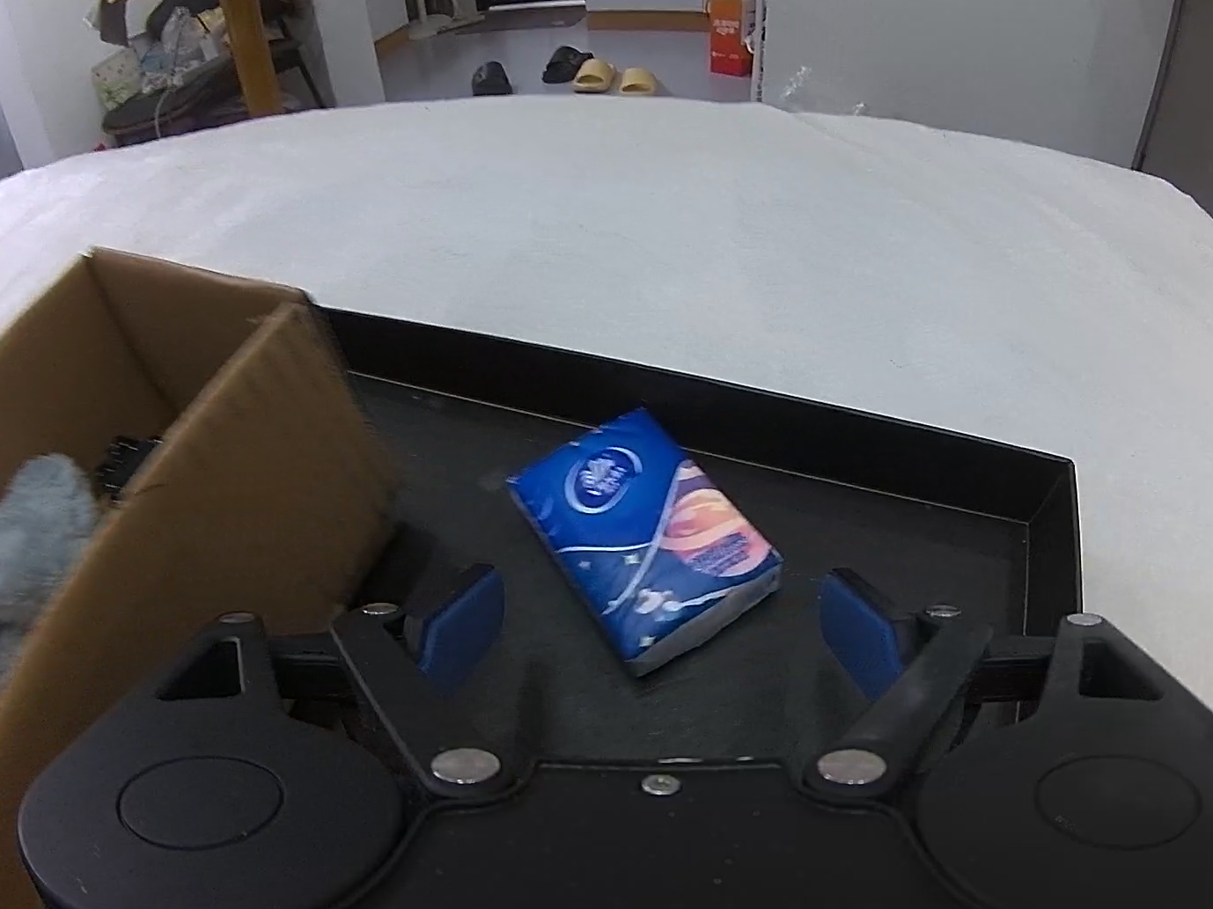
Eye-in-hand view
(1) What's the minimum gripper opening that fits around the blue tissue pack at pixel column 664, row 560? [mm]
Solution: 53 millimetres.
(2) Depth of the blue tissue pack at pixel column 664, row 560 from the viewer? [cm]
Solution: 18.8 centimetres.
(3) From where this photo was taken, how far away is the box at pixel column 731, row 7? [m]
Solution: 1.743 metres.
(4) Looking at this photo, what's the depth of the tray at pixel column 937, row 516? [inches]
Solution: 8.6 inches.
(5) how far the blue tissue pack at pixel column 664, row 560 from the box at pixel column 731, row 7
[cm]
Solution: 206.0 centimetres.
